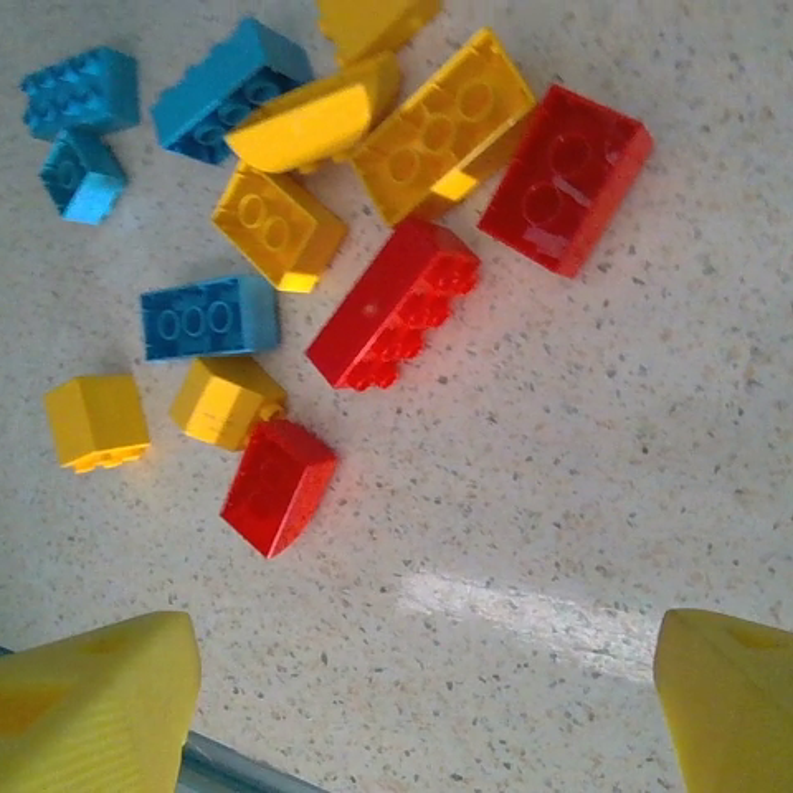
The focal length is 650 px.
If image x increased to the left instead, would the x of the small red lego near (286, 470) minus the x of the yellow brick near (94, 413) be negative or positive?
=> negative
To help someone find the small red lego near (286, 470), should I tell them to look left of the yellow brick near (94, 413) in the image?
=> no
